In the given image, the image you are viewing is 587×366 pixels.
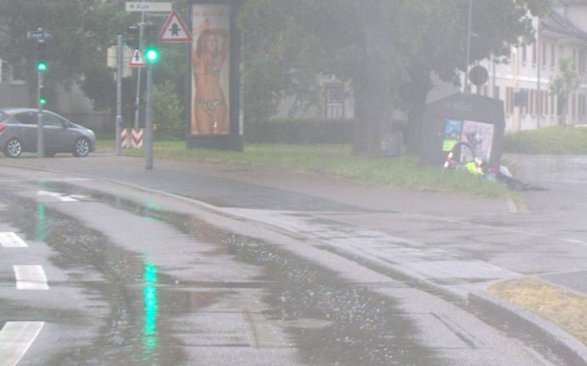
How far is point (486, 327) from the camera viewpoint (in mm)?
16626

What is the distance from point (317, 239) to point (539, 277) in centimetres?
617

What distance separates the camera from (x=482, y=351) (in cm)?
1510

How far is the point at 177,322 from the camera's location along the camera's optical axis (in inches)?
2166

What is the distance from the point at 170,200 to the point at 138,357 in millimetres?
3547

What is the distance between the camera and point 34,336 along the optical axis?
15440 millimetres

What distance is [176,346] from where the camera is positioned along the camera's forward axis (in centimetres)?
5501

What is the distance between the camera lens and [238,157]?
56239 mm

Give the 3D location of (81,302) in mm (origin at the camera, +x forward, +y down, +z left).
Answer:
(17970, 863, 1538)

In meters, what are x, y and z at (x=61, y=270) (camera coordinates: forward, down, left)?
(21.23, 0.75, 1.98)

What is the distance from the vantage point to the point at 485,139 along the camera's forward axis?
48845 mm

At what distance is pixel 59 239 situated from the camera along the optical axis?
2584 cm

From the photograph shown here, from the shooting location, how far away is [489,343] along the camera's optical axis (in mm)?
15487

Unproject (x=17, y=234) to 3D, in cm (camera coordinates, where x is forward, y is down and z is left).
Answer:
(2716, 56, 303)

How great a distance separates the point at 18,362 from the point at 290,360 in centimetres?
158
